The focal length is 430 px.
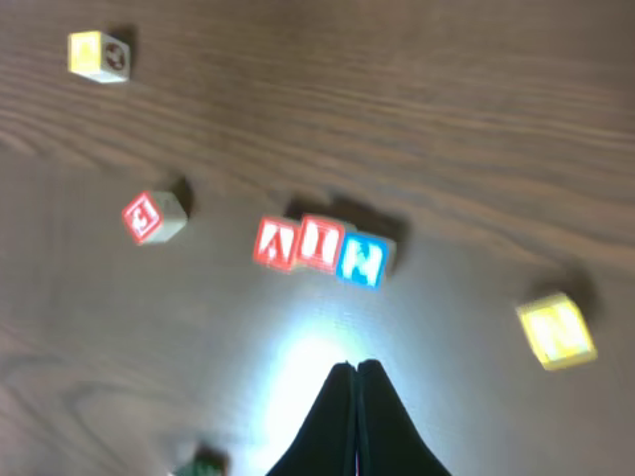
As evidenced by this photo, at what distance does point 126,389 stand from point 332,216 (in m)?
0.245

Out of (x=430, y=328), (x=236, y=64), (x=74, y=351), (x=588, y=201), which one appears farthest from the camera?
(x=74, y=351)

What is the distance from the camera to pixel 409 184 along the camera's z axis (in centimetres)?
29.2

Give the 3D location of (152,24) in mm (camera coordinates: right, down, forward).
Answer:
(-135, -177, 363)

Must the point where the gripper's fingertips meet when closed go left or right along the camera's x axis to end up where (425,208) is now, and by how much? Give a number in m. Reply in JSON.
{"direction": "right", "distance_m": 0.067}

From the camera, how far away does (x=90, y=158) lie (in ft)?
1.290

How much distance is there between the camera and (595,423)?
0.255m

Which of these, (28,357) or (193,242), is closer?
(193,242)

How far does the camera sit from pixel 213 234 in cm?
35.1

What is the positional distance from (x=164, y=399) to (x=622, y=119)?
39.9cm

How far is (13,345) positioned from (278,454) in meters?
0.289

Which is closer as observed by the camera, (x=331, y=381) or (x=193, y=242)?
(x=331, y=381)

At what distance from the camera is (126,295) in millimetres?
385

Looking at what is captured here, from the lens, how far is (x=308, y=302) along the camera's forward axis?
1.061ft

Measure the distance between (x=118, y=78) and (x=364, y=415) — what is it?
384 mm

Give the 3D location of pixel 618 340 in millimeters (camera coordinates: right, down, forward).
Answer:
(186, 63, 249)

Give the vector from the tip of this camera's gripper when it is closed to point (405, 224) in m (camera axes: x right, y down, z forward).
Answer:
(0.054, -0.044, 0.200)

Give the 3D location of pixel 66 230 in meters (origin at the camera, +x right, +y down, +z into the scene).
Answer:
(-0.227, -0.007, 0.407)

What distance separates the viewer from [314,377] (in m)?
0.324

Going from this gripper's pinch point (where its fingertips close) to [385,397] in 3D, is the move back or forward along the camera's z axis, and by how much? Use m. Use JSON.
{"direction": "back", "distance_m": 0.022}

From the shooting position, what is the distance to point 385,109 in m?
0.296

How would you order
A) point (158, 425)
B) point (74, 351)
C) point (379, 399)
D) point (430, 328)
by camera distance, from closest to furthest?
point (379, 399) < point (430, 328) < point (158, 425) < point (74, 351)

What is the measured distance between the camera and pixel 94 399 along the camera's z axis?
404 mm

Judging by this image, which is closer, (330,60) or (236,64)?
(330,60)

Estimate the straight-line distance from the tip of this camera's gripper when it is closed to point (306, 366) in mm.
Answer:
240

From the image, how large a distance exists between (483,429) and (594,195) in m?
0.169

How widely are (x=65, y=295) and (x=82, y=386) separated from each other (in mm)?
85
